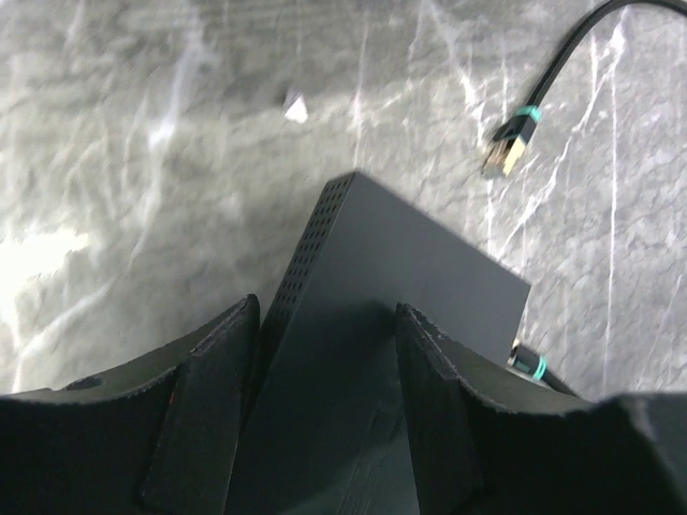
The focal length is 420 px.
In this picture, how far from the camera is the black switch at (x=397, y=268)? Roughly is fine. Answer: Roughly 154 mm from the viewpoint.
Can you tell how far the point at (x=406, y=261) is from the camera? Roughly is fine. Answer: Roughly 155 mm.
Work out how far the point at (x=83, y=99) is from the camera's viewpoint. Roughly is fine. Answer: Close to 130 mm.
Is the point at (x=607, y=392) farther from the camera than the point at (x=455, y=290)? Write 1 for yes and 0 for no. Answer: 1
